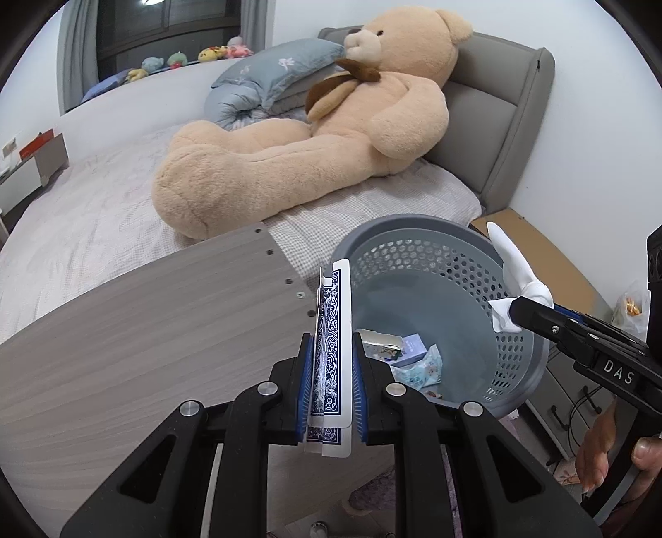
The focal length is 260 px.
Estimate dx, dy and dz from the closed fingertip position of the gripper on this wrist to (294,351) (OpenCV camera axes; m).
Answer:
(-0.031, 0.029, 0.079)

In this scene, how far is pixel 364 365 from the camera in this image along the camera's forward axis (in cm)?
9.3

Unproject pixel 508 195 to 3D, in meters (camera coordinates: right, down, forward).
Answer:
(0.687, -0.318, 0.772)

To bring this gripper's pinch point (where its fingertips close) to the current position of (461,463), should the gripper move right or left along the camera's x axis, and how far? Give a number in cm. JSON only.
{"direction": "right", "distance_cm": 3.8}

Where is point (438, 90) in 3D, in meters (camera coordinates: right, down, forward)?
(0.286, -0.498, 0.498)

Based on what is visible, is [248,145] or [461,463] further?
[248,145]

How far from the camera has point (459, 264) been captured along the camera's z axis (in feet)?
1.12

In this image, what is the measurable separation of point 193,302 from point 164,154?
0.94 metres

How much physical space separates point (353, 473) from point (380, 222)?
10.34 inches

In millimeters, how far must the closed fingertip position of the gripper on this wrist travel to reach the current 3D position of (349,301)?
26

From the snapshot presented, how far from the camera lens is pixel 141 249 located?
40.9 centimetres

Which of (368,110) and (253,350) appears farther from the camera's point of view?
(368,110)

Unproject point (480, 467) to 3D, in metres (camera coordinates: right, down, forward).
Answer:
(0.037, 0.047, 0.042)

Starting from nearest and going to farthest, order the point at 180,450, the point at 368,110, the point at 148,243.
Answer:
the point at 180,450 < the point at 148,243 < the point at 368,110

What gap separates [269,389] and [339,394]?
32mm

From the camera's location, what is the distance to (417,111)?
469mm

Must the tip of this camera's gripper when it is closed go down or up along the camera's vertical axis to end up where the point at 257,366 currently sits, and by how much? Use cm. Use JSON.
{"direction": "down", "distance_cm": 4.0}

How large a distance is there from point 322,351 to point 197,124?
2.268ft

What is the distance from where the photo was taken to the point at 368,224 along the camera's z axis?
292 millimetres

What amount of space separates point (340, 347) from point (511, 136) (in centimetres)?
87.6

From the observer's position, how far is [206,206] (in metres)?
0.34

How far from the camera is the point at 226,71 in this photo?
931 mm

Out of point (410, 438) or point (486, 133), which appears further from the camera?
point (486, 133)

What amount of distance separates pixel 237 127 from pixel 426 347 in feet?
3.33

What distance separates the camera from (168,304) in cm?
22.5

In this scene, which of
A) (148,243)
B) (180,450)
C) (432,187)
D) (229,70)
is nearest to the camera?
(180,450)

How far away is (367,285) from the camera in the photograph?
359 mm
